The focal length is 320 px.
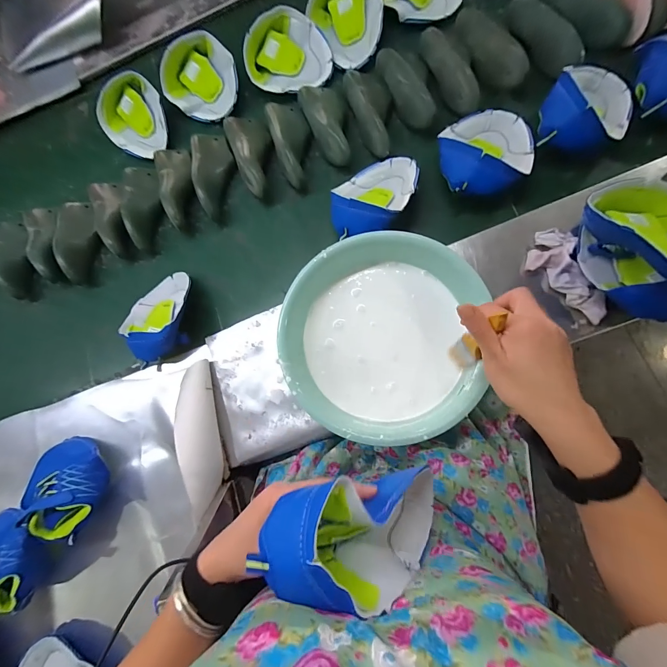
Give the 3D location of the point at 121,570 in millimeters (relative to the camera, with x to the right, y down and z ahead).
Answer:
(-376, 421, 574)

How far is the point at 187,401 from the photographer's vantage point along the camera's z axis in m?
0.563

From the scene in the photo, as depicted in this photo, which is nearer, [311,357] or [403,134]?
[311,357]

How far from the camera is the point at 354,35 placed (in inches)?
28.46

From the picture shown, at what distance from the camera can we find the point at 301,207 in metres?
0.677

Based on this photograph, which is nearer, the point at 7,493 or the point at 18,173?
the point at 7,493

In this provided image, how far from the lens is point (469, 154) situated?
559 millimetres

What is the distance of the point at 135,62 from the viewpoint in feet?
2.689

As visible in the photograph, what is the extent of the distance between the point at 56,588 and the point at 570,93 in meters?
1.213

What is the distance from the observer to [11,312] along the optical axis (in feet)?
2.421

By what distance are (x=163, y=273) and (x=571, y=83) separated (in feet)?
2.754

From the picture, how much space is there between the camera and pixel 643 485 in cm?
25.1

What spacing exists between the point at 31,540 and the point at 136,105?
90.6 centimetres

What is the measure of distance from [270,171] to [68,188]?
21.17 inches

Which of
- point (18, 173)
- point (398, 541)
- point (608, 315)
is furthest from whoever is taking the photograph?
point (18, 173)

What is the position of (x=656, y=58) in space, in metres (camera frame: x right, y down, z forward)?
(0.542, -0.462, 0.543)

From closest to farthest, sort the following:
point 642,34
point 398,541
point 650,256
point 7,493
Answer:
1. point 398,541
2. point 650,256
3. point 642,34
4. point 7,493

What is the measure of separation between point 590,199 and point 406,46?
0.537 meters

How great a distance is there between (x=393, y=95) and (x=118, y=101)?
0.638m

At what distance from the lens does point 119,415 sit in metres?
0.622

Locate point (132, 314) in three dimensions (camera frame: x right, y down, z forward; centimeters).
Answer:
(-41.6, -3.9, 66.9)

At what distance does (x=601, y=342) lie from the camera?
1209 mm

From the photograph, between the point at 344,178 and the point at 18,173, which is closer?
the point at 344,178
